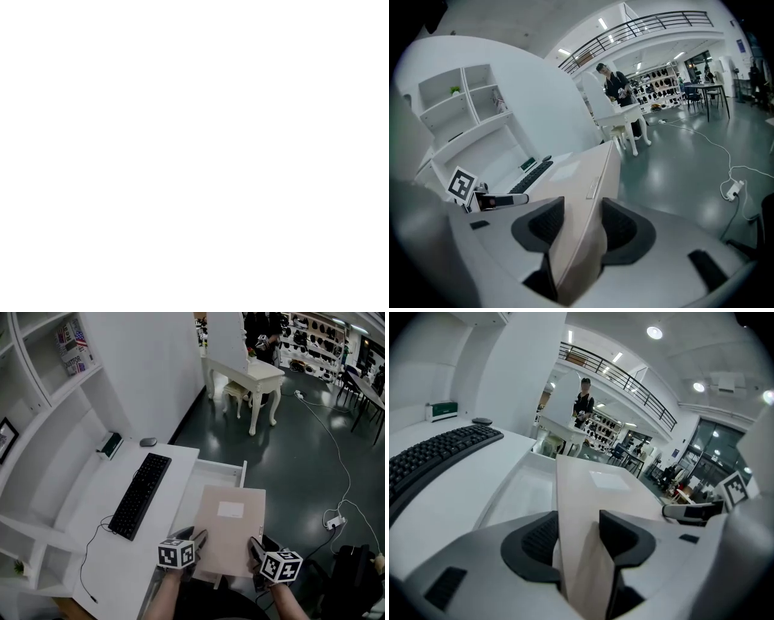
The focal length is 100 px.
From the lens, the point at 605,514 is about 9.9 centimetres away.
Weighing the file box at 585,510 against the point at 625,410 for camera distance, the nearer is the file box at 585,510.
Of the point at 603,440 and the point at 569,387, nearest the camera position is the point at 569,387.
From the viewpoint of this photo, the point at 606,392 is 321.6 centimetres away.
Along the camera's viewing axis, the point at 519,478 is 34.6 centimetres out.
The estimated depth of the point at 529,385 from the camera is 100.3 centimetres.
